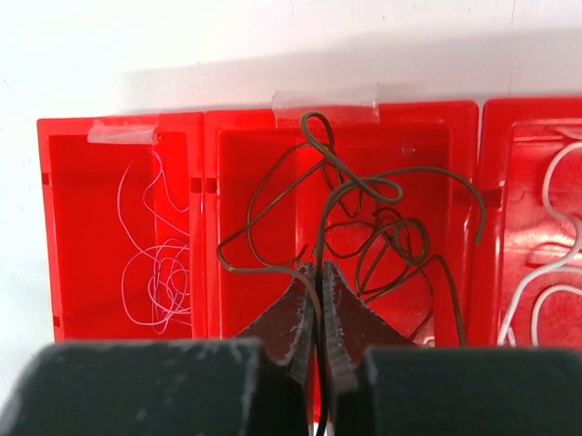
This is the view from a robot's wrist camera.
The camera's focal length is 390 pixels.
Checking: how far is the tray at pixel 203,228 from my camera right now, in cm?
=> 19.2cm
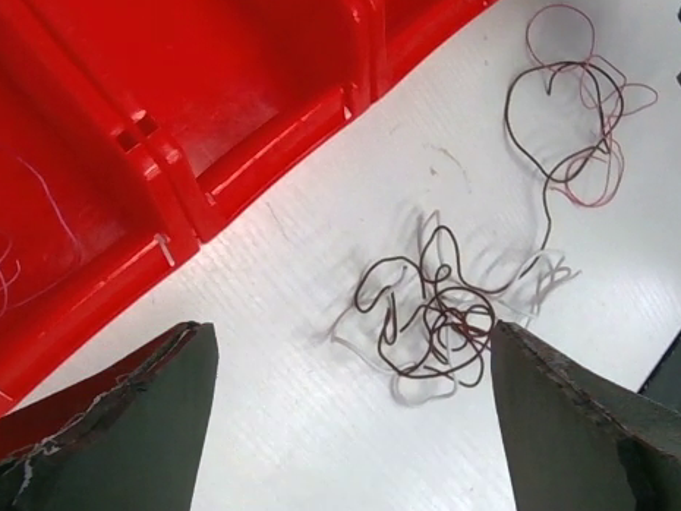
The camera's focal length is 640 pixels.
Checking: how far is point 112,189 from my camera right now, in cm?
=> 29.9cm
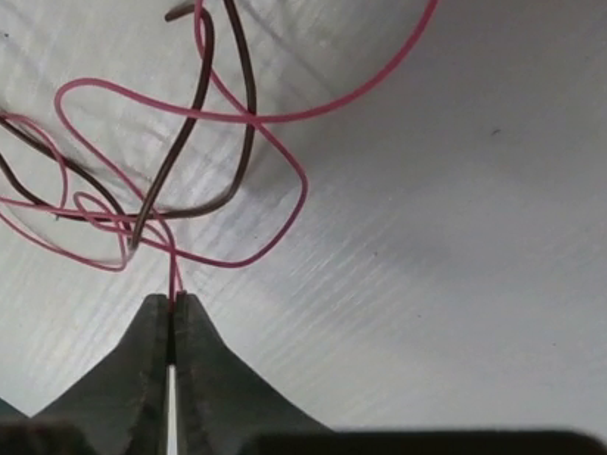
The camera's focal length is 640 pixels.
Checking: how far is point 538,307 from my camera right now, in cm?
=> 15.4cm
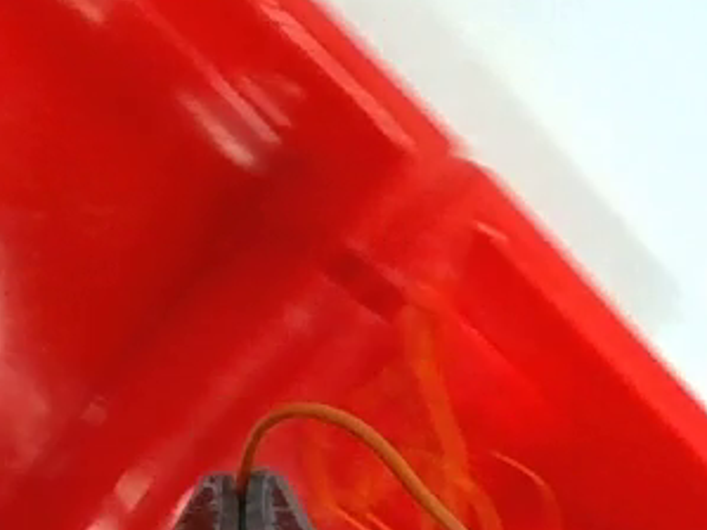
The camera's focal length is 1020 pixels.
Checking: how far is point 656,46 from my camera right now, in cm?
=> 31.5cm
